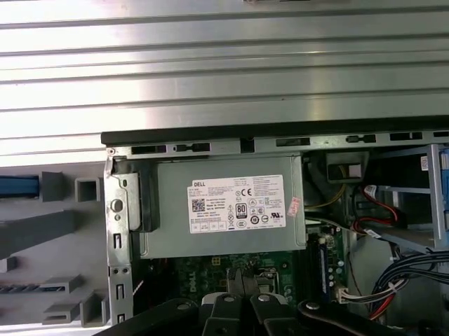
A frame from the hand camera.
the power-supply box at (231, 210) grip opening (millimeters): 76
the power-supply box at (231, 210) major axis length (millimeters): 113
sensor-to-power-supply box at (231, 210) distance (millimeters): 222
